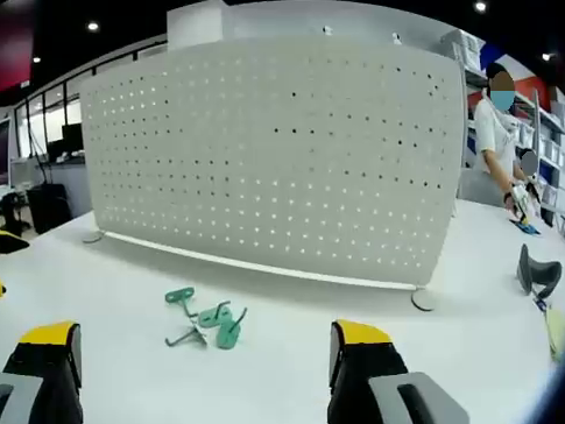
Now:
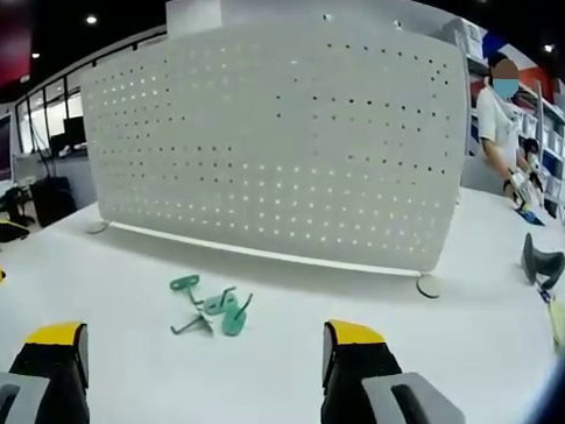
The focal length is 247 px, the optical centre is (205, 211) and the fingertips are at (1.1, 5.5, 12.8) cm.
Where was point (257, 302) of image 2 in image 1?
[252, 316]
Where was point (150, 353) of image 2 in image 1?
[145, 363]
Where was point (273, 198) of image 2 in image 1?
[269, 213]
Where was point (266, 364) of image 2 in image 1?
[260, 376]
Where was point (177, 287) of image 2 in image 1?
[172, 299]
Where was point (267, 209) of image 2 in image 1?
[263, 223]
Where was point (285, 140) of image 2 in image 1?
[282, 155]
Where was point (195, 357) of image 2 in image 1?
[190, 368]
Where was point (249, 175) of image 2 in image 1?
[246, 189]
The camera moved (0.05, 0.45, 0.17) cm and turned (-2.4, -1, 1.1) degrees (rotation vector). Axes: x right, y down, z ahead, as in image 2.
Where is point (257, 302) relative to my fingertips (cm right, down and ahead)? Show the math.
In image 1: (252, 316)
Lens distortion: small
With the camera's turn undone = (252, 316) rotated by (2.4, 1, -1.1) degrees = (258, 303)
Parallax in x = 258 - 257 = 1 px, too small to triangulate
Depth by eye ~ 30.7 cm
Right of the camera ~ 7.0 cm
Down from the camera ~ 12.1 cm
From the fingertips = (right, down, depth) - fingertips = (7.0, 12.1, 30.7) - (1.1, 5.5, 12.8) = (5.9, 6.6, 17.9) cm
Is that point where the fingertips would close? no
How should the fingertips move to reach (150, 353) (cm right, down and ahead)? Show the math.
In image 1: (145, 363)
Lens distortion: too large to triangulate
Depth by eye ~ 23.9 cm
Right of the camera ~ -6.1 cm
Down from the camera ~ 15.9 cm
From the fingertips = (right, down, depth) - fingertips = (-6.1, 15.9, 23.9) - (1.1, 5.5, 12.8) = (-7.2, 10.4, 11.1) cm
Is that point where the fingertips would close? no
